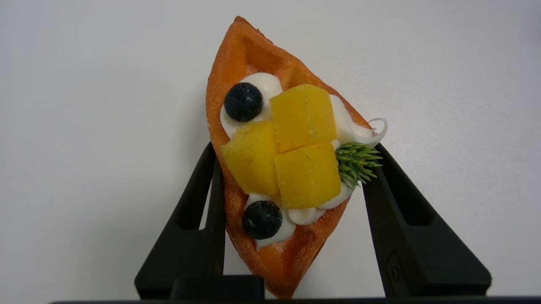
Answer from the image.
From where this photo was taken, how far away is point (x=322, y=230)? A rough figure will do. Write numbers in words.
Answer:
eleven centimetres
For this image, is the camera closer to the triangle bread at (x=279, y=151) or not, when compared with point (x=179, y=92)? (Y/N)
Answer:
Y
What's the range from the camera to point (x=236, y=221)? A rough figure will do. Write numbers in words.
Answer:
eleven centimetres
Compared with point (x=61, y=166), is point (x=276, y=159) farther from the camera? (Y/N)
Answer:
N
